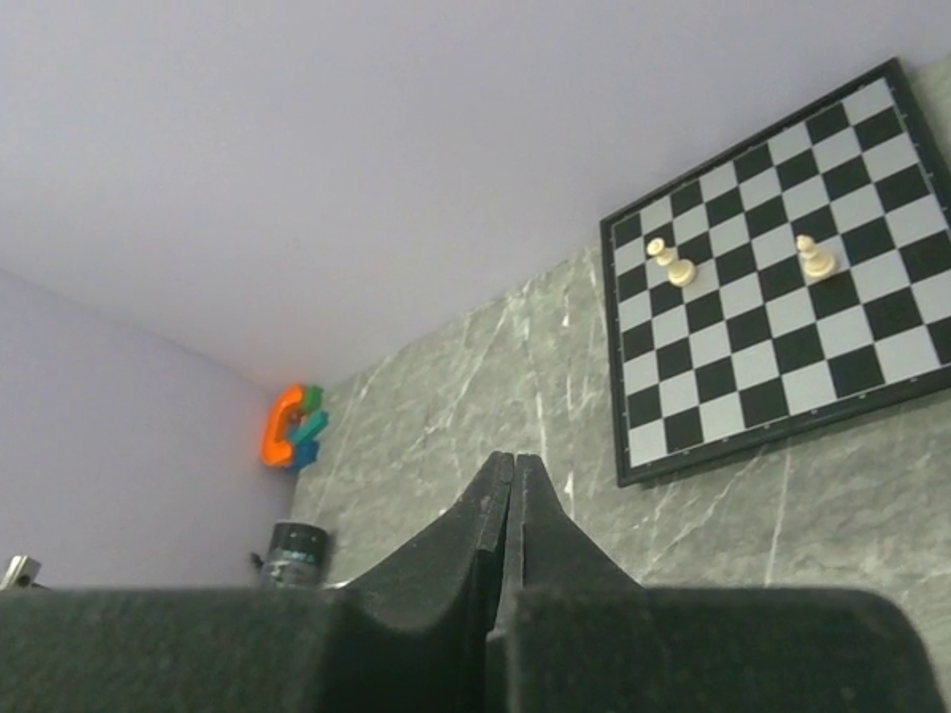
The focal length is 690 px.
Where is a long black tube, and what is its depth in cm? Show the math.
Pixel: (299, 548)
Edges: (267, 554), (327, 554)
Span in the image = 327 − 267 = 60 px
Real span ≈ 7.2 cm
Depth = focal length × real span / span in the image = 690 × 7.2 / 60 = 82.8 cm
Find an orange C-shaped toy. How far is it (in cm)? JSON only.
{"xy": [281, 426], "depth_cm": 104.4}
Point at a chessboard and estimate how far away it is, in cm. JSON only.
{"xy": [807, 286], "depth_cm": 55.9}
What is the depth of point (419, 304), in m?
0.899
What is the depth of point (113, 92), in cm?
63.9
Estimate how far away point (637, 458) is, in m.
0.601
